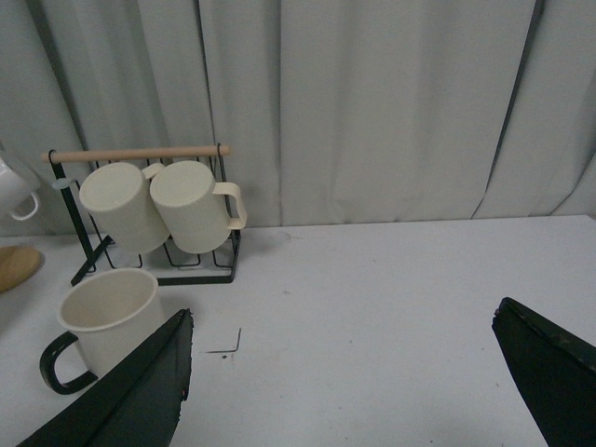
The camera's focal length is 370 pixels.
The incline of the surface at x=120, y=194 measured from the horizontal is 30°.
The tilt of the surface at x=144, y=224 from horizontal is 75°.
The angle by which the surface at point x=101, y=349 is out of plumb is 8°.
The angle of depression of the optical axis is 30°.
